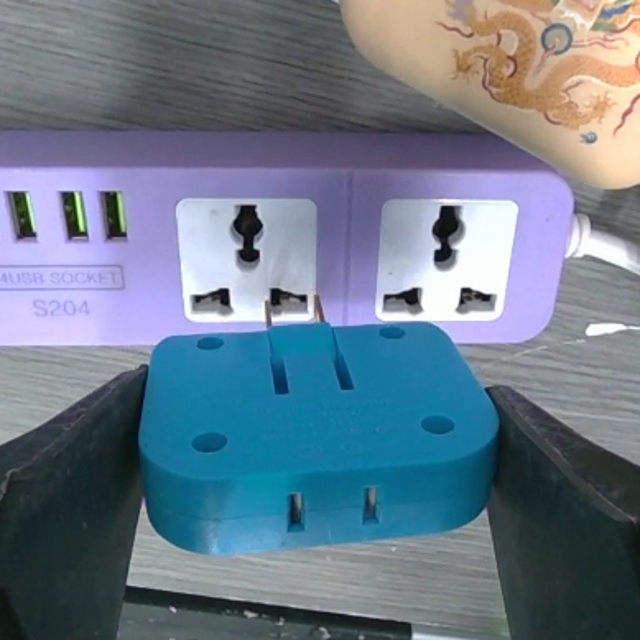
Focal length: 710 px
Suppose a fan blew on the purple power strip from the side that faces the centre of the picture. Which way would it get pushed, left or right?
left
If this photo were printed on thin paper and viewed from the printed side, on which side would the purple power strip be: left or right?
left
